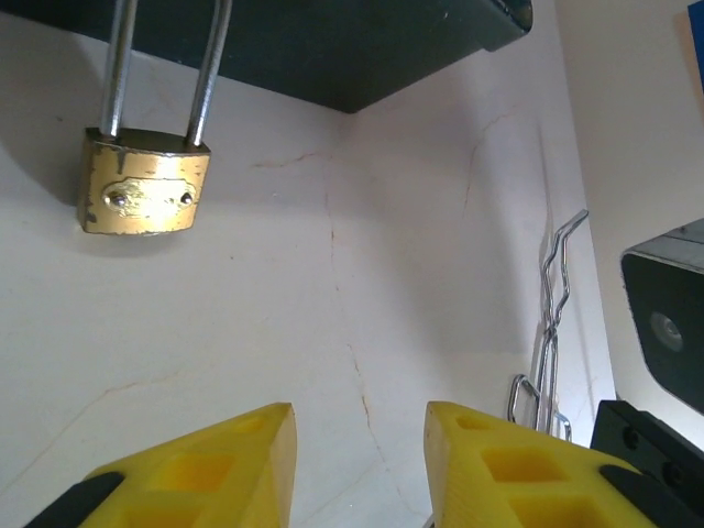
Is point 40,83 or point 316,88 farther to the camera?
point 316,88

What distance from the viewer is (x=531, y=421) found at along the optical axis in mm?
311

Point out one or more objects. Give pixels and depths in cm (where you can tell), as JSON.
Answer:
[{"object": "bent silver wire", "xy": [550, 319]}, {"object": "small brass-gold padlock", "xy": [144, 183], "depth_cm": 10.9}, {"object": "pale table", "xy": [331, 331], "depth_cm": 17.9}]

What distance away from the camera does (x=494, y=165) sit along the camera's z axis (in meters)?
0.330

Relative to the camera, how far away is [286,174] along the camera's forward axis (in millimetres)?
174

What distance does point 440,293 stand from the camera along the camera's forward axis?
0.808 feet

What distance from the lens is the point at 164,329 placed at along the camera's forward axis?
129mm

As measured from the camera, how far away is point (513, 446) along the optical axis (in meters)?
0.071

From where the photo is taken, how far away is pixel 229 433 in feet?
0.250

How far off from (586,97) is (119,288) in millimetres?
656

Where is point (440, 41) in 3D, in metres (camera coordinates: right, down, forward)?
(0.031, -0.078, 0.151)

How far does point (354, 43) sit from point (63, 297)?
11.8 centimetres

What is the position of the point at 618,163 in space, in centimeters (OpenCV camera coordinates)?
(35.1, -13.2, 56.6)

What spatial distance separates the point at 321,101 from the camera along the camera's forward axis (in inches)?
7.48

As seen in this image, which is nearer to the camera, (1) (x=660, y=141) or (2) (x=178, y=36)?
(2) (x=178, y=36)

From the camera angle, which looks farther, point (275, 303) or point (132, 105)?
point (275, 303)

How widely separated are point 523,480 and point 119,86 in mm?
116

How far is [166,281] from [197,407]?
4.0cm
